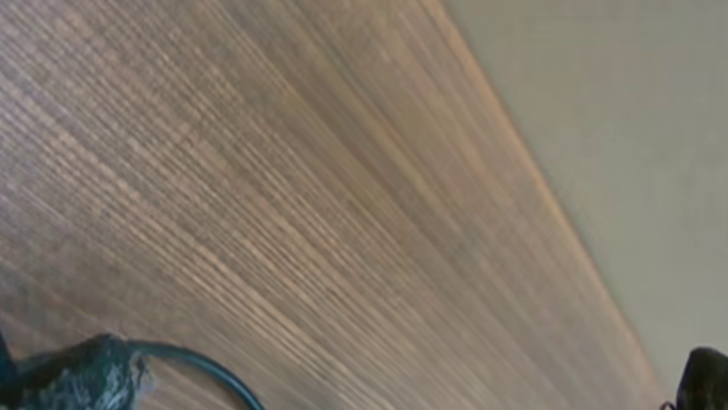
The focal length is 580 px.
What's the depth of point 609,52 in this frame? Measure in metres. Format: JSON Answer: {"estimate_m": 0.281}
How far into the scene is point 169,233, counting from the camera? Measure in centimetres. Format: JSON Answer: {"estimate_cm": 18.7}
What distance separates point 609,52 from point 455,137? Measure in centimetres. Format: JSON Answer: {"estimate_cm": 9.1}
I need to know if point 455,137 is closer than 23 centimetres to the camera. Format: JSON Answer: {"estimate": false}
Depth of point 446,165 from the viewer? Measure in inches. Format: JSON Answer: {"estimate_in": 11.7}
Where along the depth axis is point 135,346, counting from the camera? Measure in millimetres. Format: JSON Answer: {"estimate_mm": 176}
